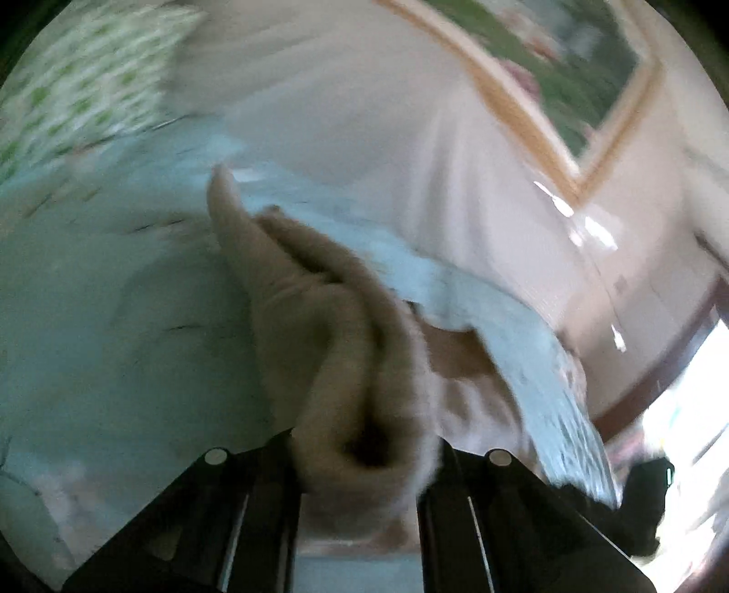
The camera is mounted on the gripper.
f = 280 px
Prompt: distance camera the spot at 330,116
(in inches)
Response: 14.5 inches.

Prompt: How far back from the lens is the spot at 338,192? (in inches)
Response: 17.8 inches.

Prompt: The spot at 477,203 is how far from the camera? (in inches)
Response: 20.9 inches.

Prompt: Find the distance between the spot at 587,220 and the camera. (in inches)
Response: 30.2 inches.

